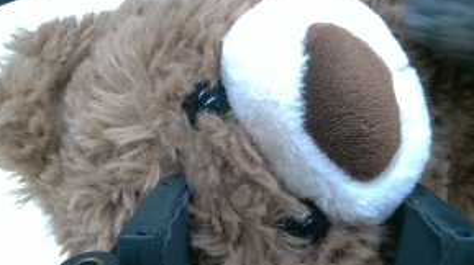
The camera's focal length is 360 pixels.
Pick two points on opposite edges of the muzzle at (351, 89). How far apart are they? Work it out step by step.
Actual size ~ 4.5 cm
Opposite edges: (263, 150), (404, 54)
Size in pixels = sqrt((404 - 263)**2 + (150 - 54)**2) = 171 px
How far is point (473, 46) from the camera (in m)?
0.110
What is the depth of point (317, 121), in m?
0.085
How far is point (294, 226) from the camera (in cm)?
9.3
